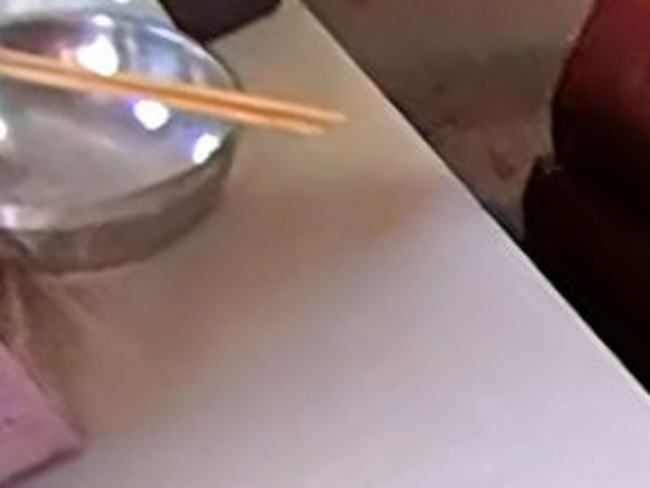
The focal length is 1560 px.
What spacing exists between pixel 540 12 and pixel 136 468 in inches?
49.48

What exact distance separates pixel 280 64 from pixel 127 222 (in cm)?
21.6

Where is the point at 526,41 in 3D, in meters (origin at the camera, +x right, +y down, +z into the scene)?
(0.221, -0.222, 1.719)

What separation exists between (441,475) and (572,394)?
0.232 feet

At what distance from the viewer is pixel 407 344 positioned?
0.665 m

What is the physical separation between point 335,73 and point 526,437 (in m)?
0.282

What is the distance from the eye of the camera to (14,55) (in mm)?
716

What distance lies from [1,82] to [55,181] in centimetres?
4.8

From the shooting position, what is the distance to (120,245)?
65.4 centimetres

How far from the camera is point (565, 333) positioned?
0.658m

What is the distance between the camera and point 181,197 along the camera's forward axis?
25.68 inches

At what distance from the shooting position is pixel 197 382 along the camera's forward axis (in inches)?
26.32

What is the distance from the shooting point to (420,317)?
0.676 metres

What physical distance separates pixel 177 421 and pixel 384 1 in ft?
4.025

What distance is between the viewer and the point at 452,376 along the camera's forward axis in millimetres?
646

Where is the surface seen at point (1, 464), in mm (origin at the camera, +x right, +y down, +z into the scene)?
(-117, 81, 589)

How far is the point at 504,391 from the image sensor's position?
0.637 meters

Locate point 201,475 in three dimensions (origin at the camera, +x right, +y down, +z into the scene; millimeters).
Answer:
(-46, 88, 600)
